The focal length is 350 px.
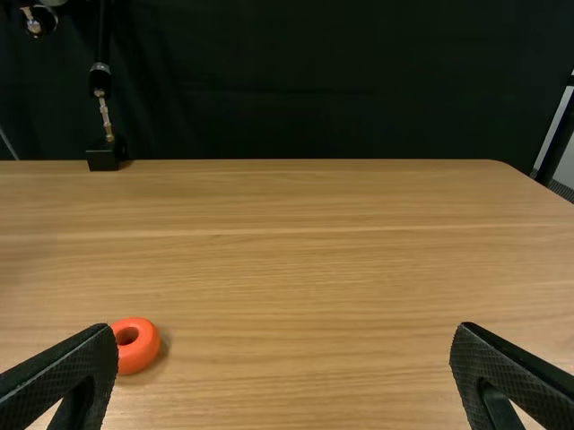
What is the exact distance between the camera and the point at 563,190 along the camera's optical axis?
63.08 inches

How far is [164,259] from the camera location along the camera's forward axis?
1.210 feet

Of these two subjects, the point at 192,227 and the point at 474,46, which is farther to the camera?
the point at 474,46

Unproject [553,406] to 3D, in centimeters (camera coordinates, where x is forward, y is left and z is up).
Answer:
(5.9, -4.7, -3.2)

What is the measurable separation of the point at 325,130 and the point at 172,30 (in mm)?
334

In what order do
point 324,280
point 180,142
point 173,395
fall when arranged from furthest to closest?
point 180,142 → point 324,280 → point 173,395

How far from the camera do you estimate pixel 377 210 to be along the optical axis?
0.47 metres

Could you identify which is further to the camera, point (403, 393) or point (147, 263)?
point (147, 263)

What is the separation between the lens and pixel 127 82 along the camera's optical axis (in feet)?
2.11

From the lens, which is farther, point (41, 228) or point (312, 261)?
point (41, 228)

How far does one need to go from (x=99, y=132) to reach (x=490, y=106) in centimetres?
78.3

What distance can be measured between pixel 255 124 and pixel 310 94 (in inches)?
4.86

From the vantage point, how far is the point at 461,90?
0.68m

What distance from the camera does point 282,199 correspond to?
1.610 feet

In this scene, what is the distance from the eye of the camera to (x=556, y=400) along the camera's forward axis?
5.8 centimetres

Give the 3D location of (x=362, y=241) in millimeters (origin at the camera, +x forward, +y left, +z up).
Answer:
(406, -95, -29)

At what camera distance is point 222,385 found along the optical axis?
0.809 ft

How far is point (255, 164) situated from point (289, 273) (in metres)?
0.29

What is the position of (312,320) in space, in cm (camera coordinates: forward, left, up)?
(30.1, -2.7, -9.0)

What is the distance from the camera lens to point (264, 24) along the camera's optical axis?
1.986ft

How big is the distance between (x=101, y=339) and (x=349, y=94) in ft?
2.19

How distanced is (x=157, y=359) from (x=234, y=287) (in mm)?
96

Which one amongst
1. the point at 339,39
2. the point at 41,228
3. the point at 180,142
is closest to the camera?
the point at 41,228
